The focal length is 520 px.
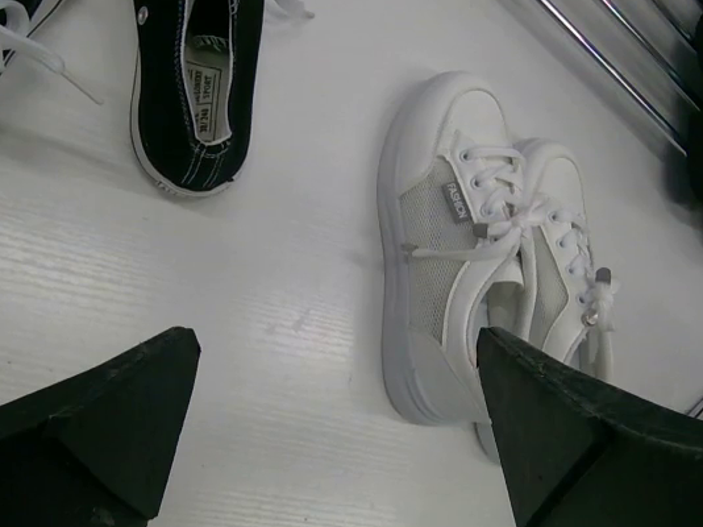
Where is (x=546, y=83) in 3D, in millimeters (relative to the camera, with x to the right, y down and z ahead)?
(170, -156, 449)

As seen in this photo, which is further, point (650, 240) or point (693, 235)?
point (693, 235)

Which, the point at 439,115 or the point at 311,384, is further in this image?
the point at 439,115

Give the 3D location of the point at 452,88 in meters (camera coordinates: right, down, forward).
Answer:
(0.067, -0.116, 0.347)

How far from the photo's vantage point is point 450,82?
0.350 metres

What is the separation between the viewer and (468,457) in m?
0.359

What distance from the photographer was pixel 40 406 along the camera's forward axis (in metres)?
0.088

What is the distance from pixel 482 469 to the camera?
36.3cm

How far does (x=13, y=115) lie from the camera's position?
0.877ft

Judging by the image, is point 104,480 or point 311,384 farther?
point 311,384

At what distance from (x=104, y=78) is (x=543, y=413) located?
29.1 centimetres

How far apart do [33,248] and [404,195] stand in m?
0.212

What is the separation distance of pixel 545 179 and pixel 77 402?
0.344 m

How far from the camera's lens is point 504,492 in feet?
1.210

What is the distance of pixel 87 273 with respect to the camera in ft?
0.892

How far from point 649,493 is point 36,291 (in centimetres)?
28.0

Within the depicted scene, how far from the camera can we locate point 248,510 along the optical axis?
0.289 metres
